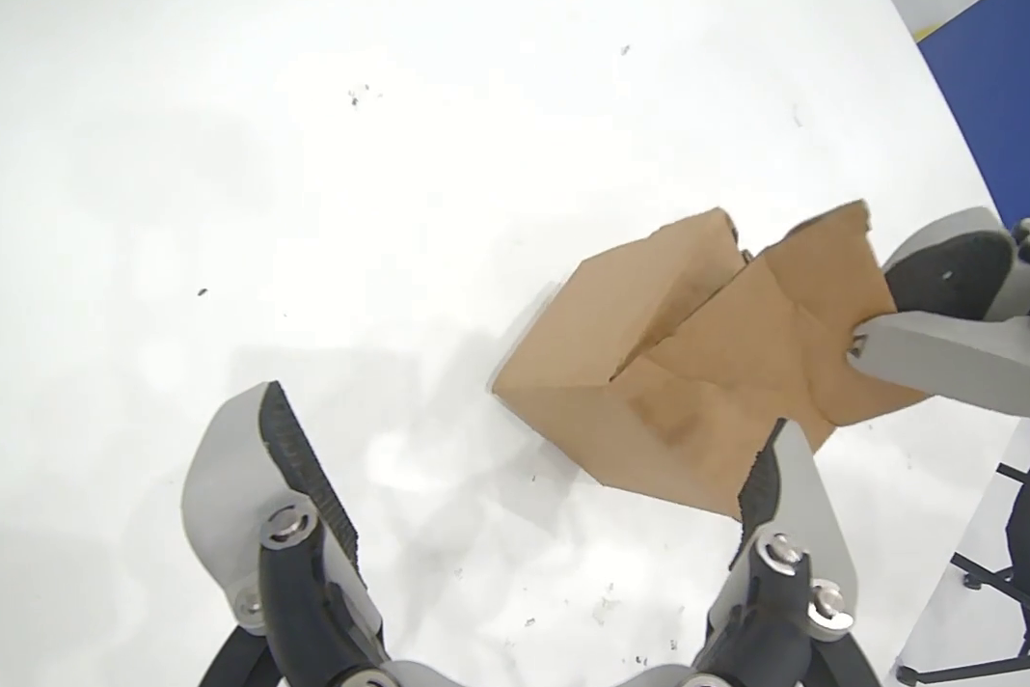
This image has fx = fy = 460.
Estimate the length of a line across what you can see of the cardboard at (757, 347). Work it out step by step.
True span ≈ 12.9 cm
Edges: (545, 437), (888, 292)
Apparent span = √((888 - 545)² + (437 - 292)²) = 372 px
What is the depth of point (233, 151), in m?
0.18
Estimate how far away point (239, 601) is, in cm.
7.3
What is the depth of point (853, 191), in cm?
36.3
